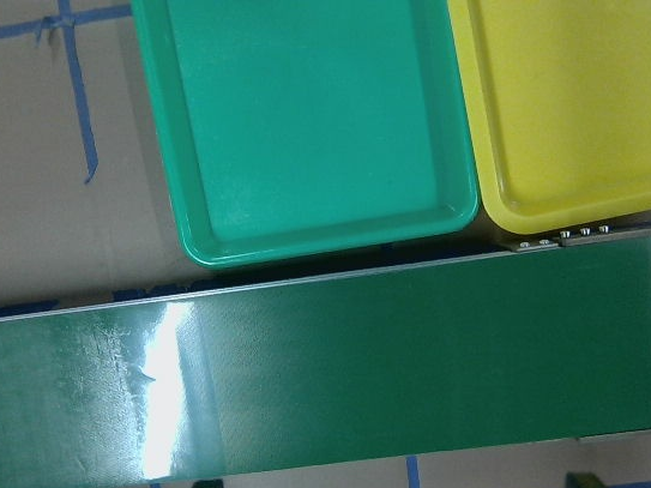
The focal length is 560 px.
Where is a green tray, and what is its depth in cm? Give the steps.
Pixel: (312, 120)
Edges: (160, 137), (461, 90)
Size in the image = sqrt((461 - 160)**2 + (137 - 90)**2) = 305 px
Physical size ~ 24.6 cm
Depth = focal length * physical size / size in the image = 560 * 24.6 / 305 = 45.2 cm
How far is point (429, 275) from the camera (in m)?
0.418
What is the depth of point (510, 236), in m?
0.479
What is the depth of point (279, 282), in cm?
42.7
